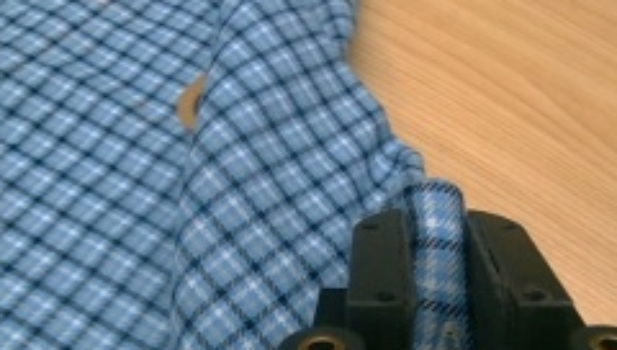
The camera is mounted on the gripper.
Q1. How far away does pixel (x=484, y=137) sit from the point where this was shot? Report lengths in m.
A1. 0.215 m

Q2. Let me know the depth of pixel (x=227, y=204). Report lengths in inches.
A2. 6.6 in

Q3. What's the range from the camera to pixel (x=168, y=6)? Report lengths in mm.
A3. 247 mm

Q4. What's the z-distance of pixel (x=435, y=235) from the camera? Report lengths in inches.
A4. 4.4 in

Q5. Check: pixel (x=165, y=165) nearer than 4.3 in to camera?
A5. no

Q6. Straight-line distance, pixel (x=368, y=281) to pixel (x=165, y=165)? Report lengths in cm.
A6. 13.2 cm

